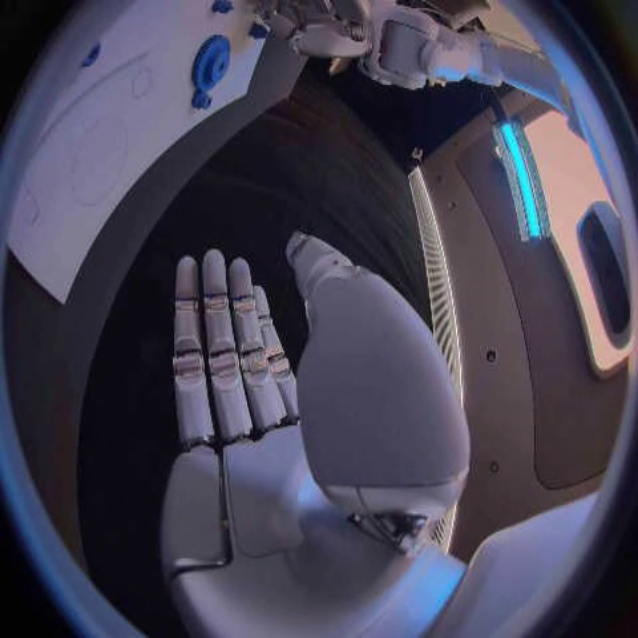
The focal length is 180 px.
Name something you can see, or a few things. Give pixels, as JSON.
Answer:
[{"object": "blue disc", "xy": [212, 63]}]

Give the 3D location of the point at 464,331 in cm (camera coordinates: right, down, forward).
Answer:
(131.6, 8.9, 123.8)

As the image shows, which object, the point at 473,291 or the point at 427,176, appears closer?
the point at 473,291

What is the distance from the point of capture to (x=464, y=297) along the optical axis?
129.0cm

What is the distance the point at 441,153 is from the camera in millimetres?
1688

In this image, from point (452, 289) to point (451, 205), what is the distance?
0.848 meters

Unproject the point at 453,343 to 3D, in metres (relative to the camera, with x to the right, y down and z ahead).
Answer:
(1.217, 0.172, 1.273)

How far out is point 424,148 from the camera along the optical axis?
1.904 meters

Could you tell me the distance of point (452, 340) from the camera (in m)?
1.278

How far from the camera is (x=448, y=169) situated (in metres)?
1.589

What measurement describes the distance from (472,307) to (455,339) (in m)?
0.279

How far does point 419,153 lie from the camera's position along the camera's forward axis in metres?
1.996

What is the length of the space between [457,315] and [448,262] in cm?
47.5

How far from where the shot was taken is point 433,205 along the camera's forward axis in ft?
5.785

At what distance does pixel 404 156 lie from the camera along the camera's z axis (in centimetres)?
208.8

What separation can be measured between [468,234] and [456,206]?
1.182ft
